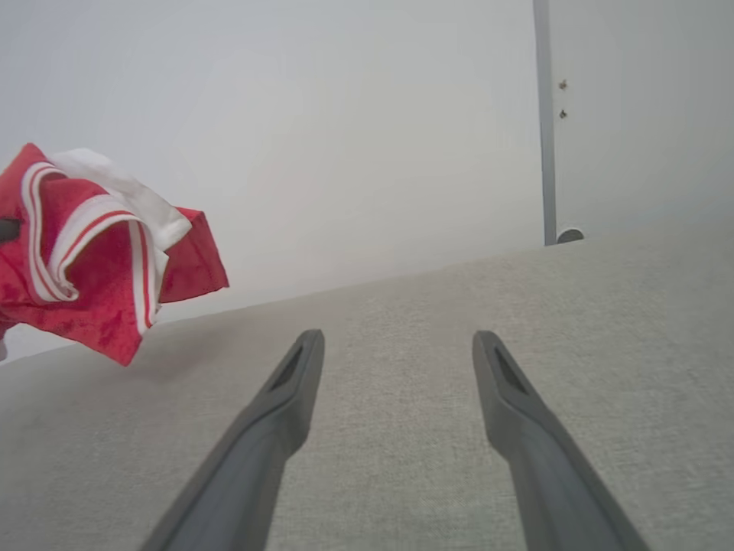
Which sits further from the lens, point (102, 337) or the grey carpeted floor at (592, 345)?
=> point (102, 337)
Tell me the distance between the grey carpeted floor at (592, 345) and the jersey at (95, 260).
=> roughly 33.3 cm
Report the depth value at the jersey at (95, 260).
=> roughly 26.9 cm
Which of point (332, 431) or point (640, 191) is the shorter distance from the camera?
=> point (332, 431)
